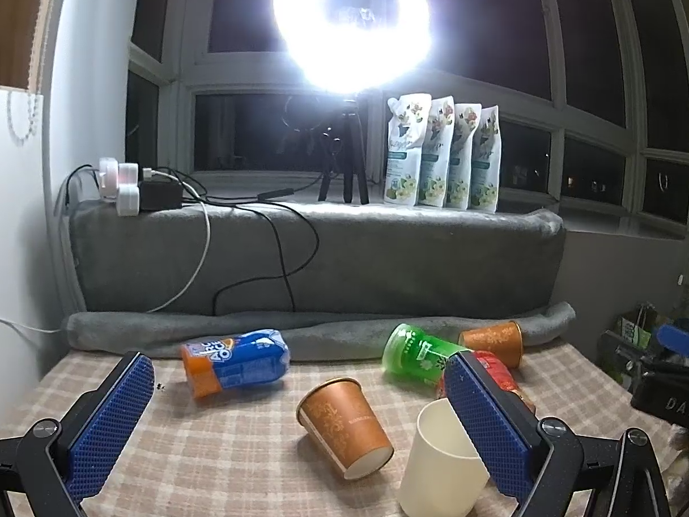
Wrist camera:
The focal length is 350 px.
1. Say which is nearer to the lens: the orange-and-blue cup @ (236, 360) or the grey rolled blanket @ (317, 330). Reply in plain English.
The orange-and-blue cup, by the look of it.
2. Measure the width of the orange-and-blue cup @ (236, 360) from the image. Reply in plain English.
Approximately 6.2 cm.
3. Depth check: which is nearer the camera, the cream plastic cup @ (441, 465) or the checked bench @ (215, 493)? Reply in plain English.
Going with the cream plastic cup.
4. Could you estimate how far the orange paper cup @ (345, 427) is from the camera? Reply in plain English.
It's roughly 27.6 cm from the lens.
